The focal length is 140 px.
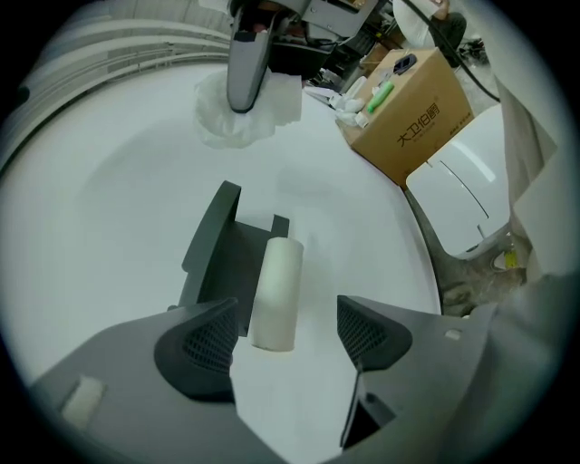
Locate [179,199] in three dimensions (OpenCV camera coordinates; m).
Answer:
(-0.186, -0.049, 0.188)

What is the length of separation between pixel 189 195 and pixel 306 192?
0.798 feet

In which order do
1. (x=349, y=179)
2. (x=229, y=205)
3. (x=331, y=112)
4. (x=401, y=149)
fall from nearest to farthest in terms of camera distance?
(x=229, y=205)
(x=349, y=179)
(x=401, y=149)
(x=331, y=112)

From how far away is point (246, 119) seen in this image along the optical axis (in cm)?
11.1

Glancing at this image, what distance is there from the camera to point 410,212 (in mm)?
688

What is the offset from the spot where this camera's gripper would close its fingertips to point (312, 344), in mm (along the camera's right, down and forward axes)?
(22, 122, 61)

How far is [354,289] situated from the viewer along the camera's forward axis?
250mm

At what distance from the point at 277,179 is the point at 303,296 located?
243 mm

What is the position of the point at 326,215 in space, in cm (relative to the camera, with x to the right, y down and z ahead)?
(8.0, -3.3, 31.2)

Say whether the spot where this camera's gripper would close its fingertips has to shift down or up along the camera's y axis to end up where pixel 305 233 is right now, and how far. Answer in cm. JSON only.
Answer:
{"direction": "up", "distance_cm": 4.6}

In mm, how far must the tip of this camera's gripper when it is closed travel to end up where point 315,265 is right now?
133

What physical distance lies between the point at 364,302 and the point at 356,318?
0.034ft

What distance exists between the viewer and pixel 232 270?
17.1 centimetres

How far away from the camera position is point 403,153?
628mm

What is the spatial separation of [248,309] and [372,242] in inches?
13.53

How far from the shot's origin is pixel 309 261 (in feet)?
0.778

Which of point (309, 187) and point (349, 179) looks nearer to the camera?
point (309, 187)

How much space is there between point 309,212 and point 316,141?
391 mm

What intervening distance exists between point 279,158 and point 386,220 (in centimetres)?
43.3

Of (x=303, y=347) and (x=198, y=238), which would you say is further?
(x=303, y=347)

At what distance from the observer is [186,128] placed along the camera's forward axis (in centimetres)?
25.9

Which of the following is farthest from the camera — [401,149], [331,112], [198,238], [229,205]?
[331,112]

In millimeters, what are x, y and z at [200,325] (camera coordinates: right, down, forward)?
(-41, 43, 47)

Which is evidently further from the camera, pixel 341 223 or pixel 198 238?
pixel 341 223

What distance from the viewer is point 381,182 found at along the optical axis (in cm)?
63.8

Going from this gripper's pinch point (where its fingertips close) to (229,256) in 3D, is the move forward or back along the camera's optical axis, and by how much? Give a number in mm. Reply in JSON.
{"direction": "forward", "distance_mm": 67}

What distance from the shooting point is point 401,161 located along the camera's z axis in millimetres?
673
